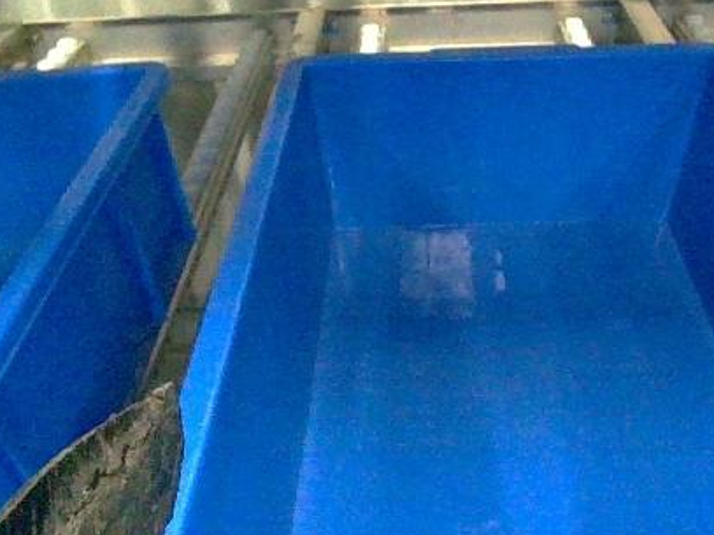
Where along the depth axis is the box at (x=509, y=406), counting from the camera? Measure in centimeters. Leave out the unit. 50.0
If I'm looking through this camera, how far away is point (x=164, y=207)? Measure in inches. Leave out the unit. 23.6
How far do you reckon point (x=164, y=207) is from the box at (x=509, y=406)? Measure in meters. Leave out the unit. 0.326
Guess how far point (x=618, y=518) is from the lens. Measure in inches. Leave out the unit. 16.6
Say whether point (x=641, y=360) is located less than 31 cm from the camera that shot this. no
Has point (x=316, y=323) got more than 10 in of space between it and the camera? yes
